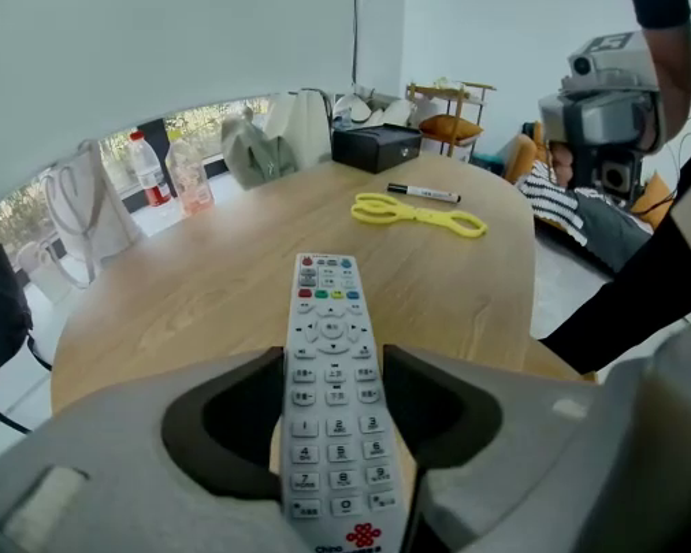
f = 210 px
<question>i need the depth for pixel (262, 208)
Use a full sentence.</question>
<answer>Relative to the camera, pixel (262, 208) sits at a depth of 33.4 centimetres.</answer>
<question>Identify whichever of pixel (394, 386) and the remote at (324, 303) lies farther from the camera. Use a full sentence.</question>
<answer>Measured from the camera, the farther of pixel (394, 386) and the remote at (324, 303) is the remote at (324, 303).</answer>
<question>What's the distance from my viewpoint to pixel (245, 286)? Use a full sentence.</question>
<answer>The range from the camera to pixel (245, 286) is 22.3 centimetres.</answer>
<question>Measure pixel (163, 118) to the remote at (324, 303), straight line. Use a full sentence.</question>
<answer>The distance separating pixel (163, 118) and the remote at (324, 303) is roughly 67.0 centimetres.</answer>
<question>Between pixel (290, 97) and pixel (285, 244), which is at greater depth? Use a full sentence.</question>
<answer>For pixel (290, 97) versus pixel (285, 244), the deeper object is pixel (290, 97).</answer>
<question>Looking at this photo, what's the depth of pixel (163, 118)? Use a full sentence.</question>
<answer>Measured from the camera, pixel (163, 118) is 33.6 centimetres away.</answer>
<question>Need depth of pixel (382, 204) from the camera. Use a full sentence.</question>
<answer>The estimated depth of pixel (382, 204) from the camera is 33.7 centimetres.</answer>
